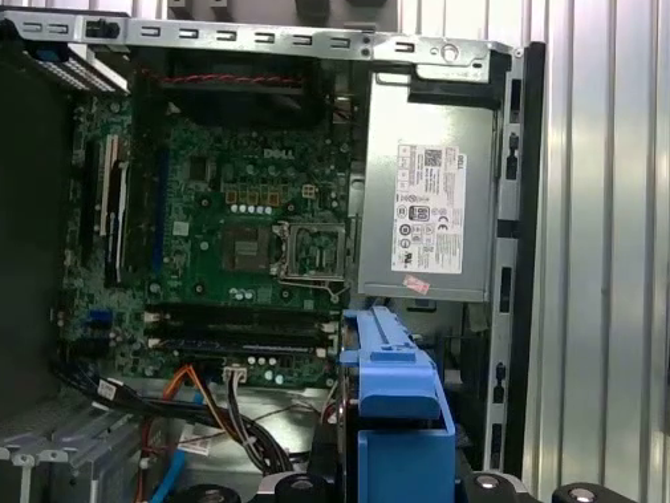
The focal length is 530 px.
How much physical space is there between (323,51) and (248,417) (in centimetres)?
30.9

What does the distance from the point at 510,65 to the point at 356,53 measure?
3.61 inches

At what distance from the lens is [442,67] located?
306 millimetres

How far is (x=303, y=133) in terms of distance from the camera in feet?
1.509

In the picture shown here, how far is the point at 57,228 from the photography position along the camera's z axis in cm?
44.6

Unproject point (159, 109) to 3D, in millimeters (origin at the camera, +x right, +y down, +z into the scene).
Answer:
(-145, -118, 438)

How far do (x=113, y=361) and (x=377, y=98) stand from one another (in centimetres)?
31.9

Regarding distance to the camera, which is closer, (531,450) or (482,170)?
(482,170)

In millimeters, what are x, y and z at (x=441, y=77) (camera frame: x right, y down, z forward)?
(63, -102, 306)

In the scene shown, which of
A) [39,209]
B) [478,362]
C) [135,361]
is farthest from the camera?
[135,361]

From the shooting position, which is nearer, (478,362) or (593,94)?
(478,362)

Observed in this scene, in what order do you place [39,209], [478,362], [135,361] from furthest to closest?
[135,361], [39,209], [478,362]

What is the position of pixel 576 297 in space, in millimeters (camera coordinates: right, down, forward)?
(222, 43, 475)

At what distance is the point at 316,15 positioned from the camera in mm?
470

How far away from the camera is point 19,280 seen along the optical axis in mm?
389

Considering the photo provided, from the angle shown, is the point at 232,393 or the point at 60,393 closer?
the point at 232,393

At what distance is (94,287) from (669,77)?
555mm

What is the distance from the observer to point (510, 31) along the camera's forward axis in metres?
0.478

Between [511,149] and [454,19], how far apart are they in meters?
0.232

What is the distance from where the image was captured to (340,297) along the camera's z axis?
1.504 ft

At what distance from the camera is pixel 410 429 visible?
0.117 meters

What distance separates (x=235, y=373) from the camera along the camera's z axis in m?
0.433

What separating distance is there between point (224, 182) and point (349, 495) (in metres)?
0.373
